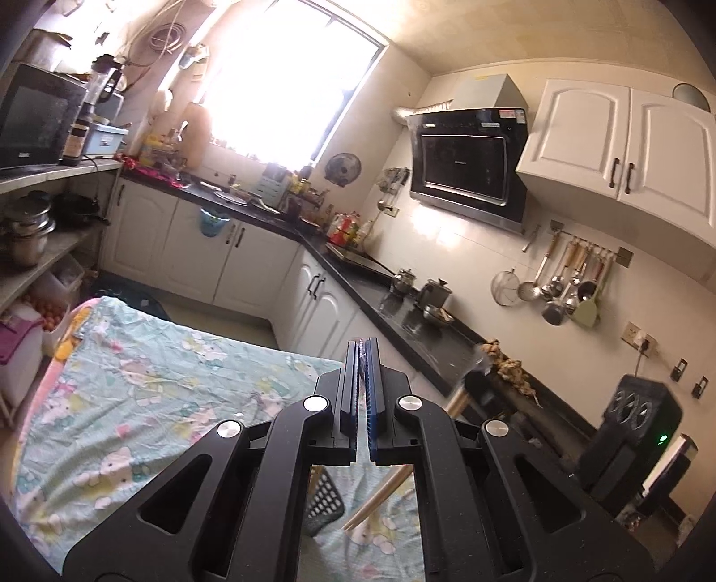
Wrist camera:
I'd like to know which is nearer the camera: point [330, 448] or point [304, 314].
(1) point [304, 314]
(2) point [330, 448]
(2) point [330, 448]
In the actual world, point [304, 314] is how far from point [451, 238]?
(1) 1.9 feet
(2) 7.7 feet
(3) 3.0 feet
(4) 4.8 feet
(3) 3.0 feet
What depth does the camera see point [458, 190] at?
(1) 2.8 feet
(2) 4.6 feet
(2) 4.6 feet
Depth check: which is nearer the camera, point [344, 189] or point [465, 203]?
(1) point [465, 203]
(2) point [344, 189]
(1) point [465, 203]
From the camera, how far is point [451, 238]?
(1) 10.7 feet
(2) 23.4 feet
(3) 4.9 feet
(4) 2.3 feet
(3) 4.9 feet
Report the depth value at point [169, 304].
(1) 4.6 feet
(2) 8.2 feet
(1) 4.6 feet
How far do you reckon point [344, 189] is from point [169, 304]?
(1) 5.3 feet
(2) 11.3 feet
(1) 5.3 feet
